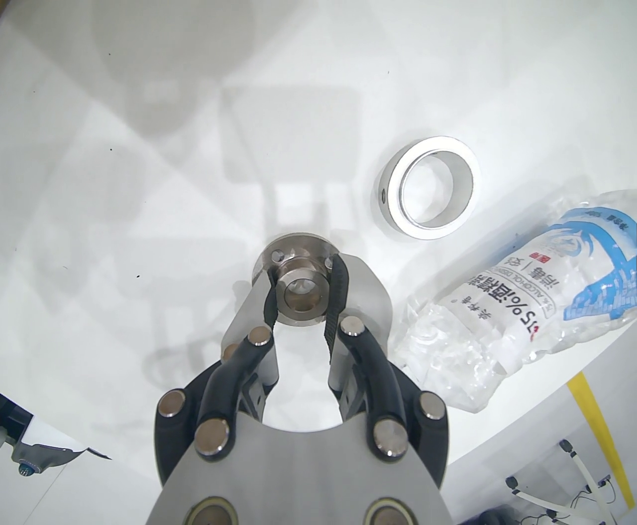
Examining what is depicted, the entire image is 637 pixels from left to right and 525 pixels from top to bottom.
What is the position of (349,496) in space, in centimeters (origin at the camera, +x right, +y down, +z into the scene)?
(0.8, 5.1, 5.2)

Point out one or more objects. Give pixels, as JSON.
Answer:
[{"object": "metal bushing", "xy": [298, 290]}]

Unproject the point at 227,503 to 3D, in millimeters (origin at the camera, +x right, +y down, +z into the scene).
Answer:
(-18, 51, 50)

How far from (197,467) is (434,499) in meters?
0.055

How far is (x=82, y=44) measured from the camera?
0.105m

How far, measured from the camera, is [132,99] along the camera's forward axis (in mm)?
118

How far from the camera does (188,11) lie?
0.352 ft

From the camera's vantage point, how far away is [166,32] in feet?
0.360

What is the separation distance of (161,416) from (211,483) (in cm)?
2.4

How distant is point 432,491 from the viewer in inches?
2.08

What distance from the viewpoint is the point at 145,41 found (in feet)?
0.360

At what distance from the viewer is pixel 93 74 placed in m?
0.111

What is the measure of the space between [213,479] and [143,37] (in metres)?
0.183

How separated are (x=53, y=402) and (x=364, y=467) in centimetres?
24.4

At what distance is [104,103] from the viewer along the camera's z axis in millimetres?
116
